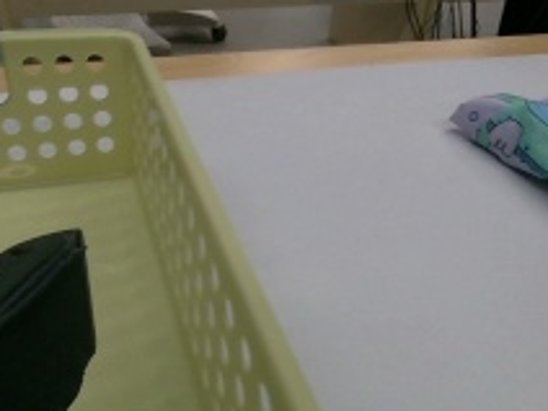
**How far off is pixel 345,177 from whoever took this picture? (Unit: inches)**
13.6

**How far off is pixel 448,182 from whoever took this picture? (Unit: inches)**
13.7

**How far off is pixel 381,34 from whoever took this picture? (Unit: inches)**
74.0

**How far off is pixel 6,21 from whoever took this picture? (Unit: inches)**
51.6

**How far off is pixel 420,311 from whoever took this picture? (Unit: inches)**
10.2

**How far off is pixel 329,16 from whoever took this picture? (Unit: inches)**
91.3

